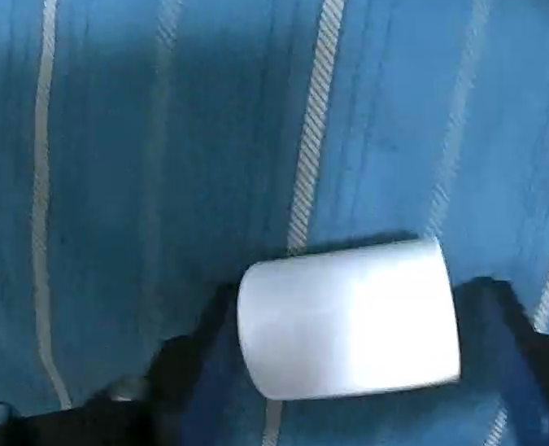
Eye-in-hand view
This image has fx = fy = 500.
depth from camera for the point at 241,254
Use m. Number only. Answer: 0.110
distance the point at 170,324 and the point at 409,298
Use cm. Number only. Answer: 5.7
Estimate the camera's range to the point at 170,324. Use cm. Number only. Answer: 11.9
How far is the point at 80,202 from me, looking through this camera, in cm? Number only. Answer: 11.0
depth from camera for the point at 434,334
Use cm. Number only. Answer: 9.6
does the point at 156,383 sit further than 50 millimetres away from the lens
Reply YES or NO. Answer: YES
